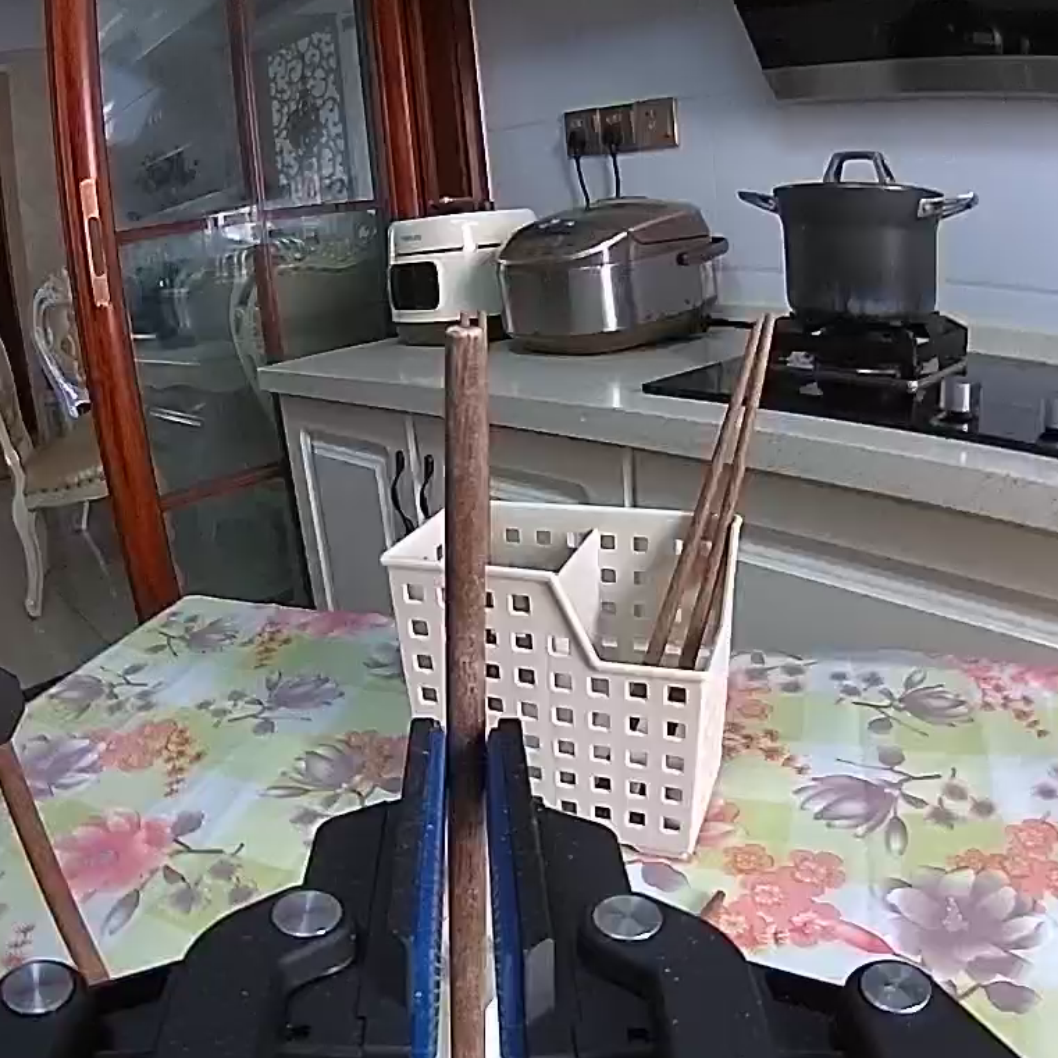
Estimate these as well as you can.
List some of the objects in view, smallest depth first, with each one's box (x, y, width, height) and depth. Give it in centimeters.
- white plastic basket: [382, 500, 351, 358], 36.6 cm
- black cooking pot: [740, 152, 237, 166], 82.2 cm
- silver rice cooker: [498, 196, 231, 159], 113.4 cm
- white kitchen appliance: [388, 209, 147, 137], 134.8 cm
- white chair: [31, 268, 59, 155], 314.2 cm

